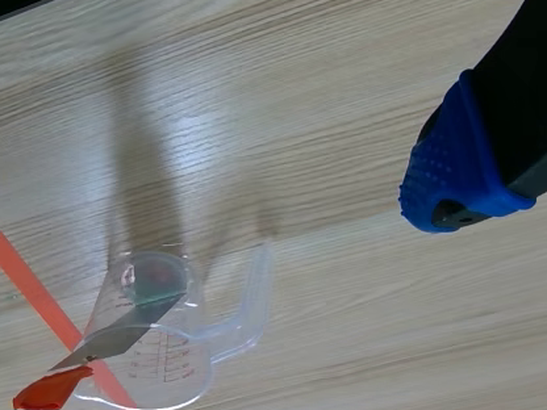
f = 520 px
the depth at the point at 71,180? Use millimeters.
Roughly 336 mm
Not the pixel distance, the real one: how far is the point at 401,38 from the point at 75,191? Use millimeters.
Roughly 226 mm
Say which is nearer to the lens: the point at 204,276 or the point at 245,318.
The point at 245,318
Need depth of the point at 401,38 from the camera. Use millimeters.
Roughly 305 mm
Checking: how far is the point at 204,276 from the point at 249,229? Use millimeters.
Roughly 57 mm
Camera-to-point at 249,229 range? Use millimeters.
Roughly 373 mm
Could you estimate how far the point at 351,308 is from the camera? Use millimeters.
Roughly 431 mm
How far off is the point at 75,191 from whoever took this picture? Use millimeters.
Roughly 341 mm
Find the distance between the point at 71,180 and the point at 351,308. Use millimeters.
Roughly 243 mm
